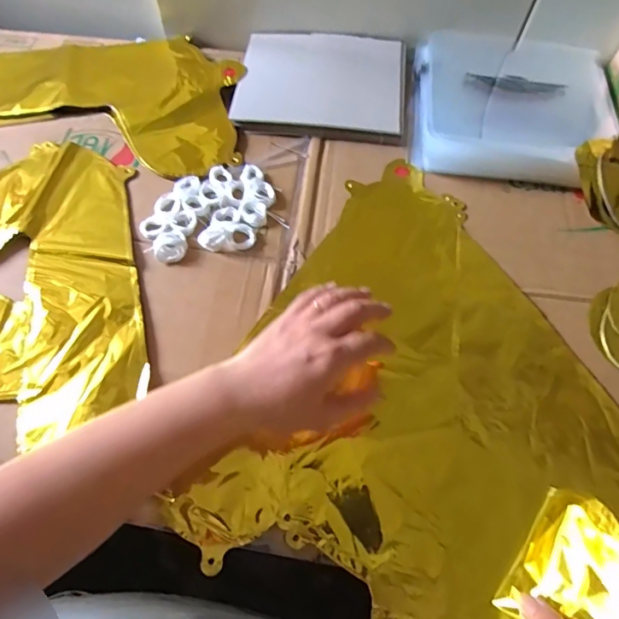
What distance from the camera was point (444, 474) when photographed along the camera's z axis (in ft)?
1.27

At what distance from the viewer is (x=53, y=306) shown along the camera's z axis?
0.43 m

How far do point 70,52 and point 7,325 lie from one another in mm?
417

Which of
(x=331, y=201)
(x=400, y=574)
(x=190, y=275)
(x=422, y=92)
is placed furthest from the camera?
(x=422, y=92)

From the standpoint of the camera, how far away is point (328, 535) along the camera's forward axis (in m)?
0.37

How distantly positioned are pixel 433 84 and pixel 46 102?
47.3cm

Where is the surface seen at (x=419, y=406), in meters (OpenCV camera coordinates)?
(0.090, 0.080, 0.412)

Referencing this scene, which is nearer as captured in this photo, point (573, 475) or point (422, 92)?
point (573, 475)

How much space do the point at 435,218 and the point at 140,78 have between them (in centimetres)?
41.5

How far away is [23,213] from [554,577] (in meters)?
0.56

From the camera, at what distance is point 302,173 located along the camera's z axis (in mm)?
532

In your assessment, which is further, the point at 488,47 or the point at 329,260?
the point at 488,47

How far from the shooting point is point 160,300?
446mm

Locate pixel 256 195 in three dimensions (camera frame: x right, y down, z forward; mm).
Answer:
(-57, -121, 503)

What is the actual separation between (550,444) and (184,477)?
29.6 cm

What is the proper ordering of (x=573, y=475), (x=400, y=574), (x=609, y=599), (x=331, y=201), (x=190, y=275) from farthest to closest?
(x=331, y=201), (x=190, y=275), (x=573, y=475), (x=400, y=574), (x=609, y=599)

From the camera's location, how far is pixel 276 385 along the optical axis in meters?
0.33

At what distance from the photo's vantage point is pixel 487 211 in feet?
1.69

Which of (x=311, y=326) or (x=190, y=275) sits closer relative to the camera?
(x=311, y=326)

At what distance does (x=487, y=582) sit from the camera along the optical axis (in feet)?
1.18

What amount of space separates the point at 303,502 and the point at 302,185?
1.049 ft

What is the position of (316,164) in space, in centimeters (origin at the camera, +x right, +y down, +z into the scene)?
(0.6, -16.5, 53.8)

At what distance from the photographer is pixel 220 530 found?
1.206ft
